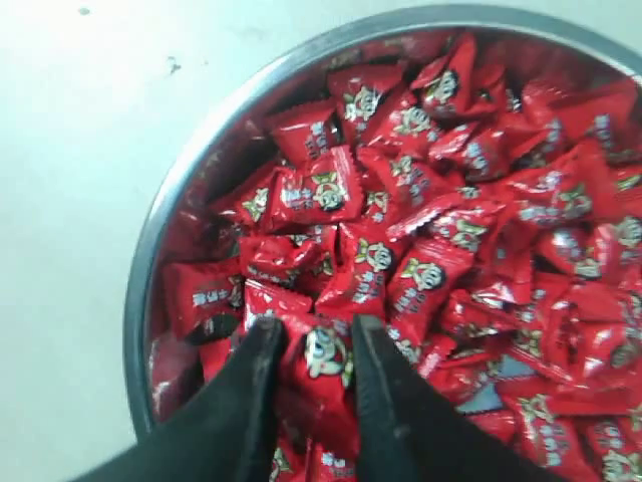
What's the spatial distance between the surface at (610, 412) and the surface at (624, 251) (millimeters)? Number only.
61
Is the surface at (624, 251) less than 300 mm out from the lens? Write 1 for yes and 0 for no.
1
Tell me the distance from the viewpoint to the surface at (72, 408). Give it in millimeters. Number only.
223
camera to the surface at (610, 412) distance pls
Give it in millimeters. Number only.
187
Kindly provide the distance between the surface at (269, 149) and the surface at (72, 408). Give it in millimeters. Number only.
145
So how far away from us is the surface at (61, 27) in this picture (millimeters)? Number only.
227
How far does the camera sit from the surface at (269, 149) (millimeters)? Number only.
204
